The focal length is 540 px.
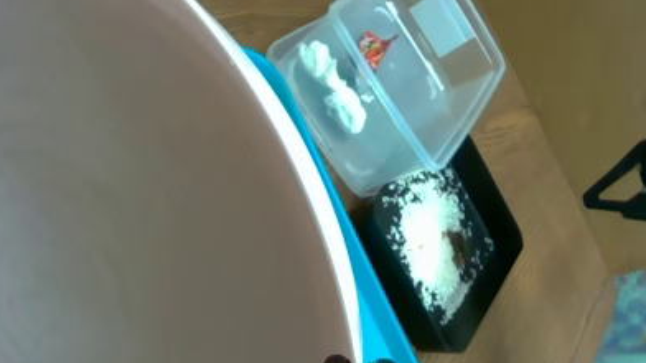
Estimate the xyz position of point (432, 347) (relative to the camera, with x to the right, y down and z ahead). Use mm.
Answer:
(112, 169, 536)

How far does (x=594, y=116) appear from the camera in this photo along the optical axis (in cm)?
98.5

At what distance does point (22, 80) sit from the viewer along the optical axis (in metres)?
0.133

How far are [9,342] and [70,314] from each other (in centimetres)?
2.2

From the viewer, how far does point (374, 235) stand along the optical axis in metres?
0.522

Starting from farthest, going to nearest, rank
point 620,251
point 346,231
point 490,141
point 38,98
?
point 620,251, point 490,141, point 346,231, point 38,98

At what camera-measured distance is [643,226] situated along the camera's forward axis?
3.254 ft

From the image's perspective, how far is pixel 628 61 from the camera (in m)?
0.923

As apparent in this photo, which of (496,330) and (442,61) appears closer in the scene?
(496,330)

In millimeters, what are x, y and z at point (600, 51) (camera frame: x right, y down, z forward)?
(507, -236, 944)

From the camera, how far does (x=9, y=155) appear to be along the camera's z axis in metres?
0.144

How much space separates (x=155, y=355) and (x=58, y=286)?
0.113 ft

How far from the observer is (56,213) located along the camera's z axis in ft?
0.477

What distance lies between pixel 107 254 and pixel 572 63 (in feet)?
3.340

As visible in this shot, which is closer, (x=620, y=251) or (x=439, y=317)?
(x=439, y=317)

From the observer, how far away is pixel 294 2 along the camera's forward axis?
0.616 meters

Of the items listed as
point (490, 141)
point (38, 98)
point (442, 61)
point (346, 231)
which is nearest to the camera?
point (38, 98)

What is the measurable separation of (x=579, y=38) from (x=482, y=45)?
36.0 centimetres

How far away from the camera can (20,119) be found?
0.138 m

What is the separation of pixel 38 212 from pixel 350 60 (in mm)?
366

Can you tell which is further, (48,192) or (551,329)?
(551,329)

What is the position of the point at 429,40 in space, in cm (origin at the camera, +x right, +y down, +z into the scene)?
(15.2, -19.9, 75.3)

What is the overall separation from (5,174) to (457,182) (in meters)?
0.637
